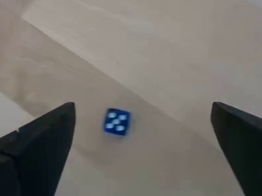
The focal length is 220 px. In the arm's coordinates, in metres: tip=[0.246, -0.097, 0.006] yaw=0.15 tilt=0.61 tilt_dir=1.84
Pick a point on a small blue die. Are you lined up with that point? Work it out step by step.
Small blue die: pixel (117, 121)
Where the gripper would land, going straight down: (146, 116)
Offset right in the image ≈ -0.018 m
Offset up in the image ≈ -0.004 m
Image right, in the arm's axes = (cos(yaw), sin(yaw)) = (cos(0.15), sin(0.15)) = (0.989, 0.149)
Image up, in the arm's axes = (-sin(yaw), cos(yaw)) = (-0.149, 0.989)
Move = offset right × image right + offset up × image up = -0.018 × (0.989, 0.149) + (-0.004) × (-0.149, 0.989) = (-0.017, -0.007) m
Goal = tip + move = (0.246, -0.097) + (-0.017, -0.007) = (0.229, -0.104) m
Length of the move = √((-0.017)² + (-0.007)²) = 0.018 m
Lined up (within 0.02 m)? 0.018 < 0.02, so yes
